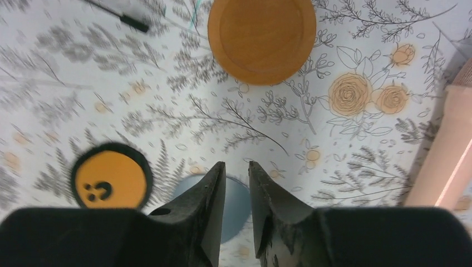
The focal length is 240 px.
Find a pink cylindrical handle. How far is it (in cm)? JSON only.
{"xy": [445, 149], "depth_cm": 20.8}
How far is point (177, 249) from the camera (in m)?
0.052
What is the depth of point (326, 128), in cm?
22.8
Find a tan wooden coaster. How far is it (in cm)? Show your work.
Location: (262, 39)
Edge pixels: (209, 42), (314, 42)
Apparent size = 314 - 209 = 105 px
Actual size ≈ 8.8 cm
Depth = focal length · actual size / apparent size = 240 · 8.8 / 105 = 20.1 cm
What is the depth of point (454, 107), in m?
0.200
